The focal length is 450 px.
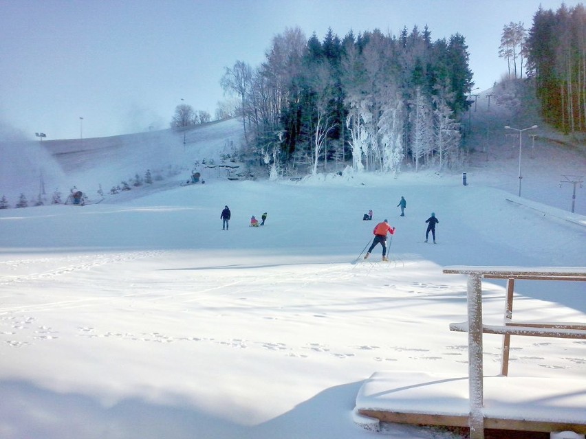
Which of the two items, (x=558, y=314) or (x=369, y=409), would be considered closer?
(x=369, y=409)

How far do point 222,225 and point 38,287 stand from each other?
15.2m

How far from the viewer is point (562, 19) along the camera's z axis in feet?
141

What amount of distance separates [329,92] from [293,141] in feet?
18.3

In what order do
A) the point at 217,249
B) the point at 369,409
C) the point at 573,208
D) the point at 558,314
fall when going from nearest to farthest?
the point at 369,409
the point at 558,314
the point at 217,249
the point at 573,208

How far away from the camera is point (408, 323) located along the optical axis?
5.73 meters

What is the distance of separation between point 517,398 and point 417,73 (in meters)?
43.2

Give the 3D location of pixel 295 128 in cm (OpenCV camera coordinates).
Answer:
(23, -865, 4231)

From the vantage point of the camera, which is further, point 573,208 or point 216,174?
point 216,174

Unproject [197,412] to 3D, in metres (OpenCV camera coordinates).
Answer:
(-0.54, 1.09, 2.54)

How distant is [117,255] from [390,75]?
34432mm

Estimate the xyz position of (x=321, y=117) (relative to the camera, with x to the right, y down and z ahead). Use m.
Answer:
(2.66, -9.49, 41.72)

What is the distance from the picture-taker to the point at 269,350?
3.91 metres

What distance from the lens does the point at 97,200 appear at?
26.8 m

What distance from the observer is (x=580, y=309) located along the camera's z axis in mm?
7312

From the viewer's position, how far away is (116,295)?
7.09 meters

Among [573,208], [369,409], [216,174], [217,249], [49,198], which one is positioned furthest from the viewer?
[216,174]

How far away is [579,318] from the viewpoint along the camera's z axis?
6.47 meters

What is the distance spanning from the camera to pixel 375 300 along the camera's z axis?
294 inches

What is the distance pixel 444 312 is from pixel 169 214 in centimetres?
2174

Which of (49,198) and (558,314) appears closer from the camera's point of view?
(558,314)

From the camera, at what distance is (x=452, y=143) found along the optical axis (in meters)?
41.7

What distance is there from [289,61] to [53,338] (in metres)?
41.3
